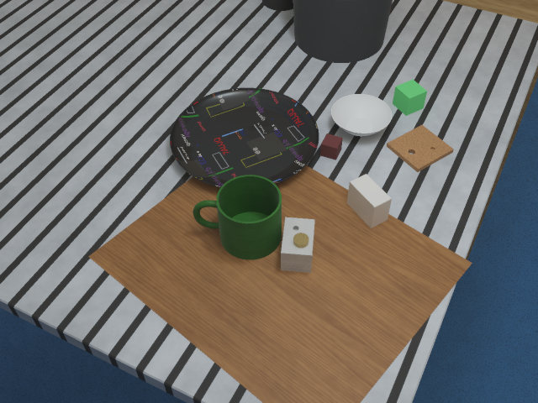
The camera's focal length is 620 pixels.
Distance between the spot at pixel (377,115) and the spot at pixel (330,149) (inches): 5
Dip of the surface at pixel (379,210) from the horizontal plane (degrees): 89
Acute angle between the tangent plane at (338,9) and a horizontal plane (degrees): 87
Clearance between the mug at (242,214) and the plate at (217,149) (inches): 1
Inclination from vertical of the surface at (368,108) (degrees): 44
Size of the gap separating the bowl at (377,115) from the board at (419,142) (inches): 1
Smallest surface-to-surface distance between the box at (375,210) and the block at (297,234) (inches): 3
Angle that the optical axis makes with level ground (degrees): 48
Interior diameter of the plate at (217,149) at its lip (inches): 10
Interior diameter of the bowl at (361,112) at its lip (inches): 4
